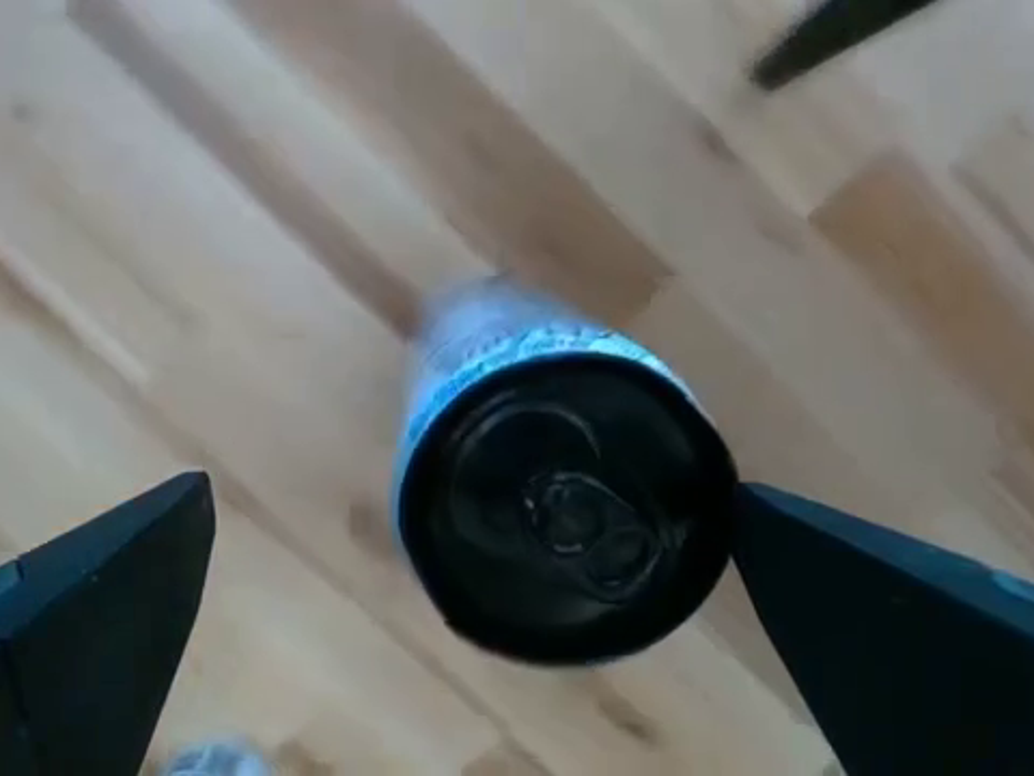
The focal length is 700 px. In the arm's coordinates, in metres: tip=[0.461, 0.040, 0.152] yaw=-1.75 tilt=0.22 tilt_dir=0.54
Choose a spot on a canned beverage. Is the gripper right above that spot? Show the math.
Canned beverage: at (565, 488)
Spot straight below the gripper: (490, 505)
Error right in the image ≈ 0.010 m
Error up in the image ≈ 0.005 m
Image right, in the arm's axes = (cos(yaw), sin(yaw)) = (cos(-1.75), sin(-1.75)) = (-0.178, -0.984)
Image up, in the arm's axes = (-sin(yaw), cos(yaw)) = (0.984, -0.178)
Move = error right × image right + error up × image up = 0.010 × (-0.178, -0.984) + 0.005 × (0.984, -0.178) = (0.003, -0.011) m
New position = tip + move = (0.461, 0.040) + (0.003, -0.011) = (0.464, 0.029) m
Distance to move = √(0.003² + (-0.011)²) = 0.011 m
Lined up (within 0.02 m)? 0.011 < 0.02, so yes
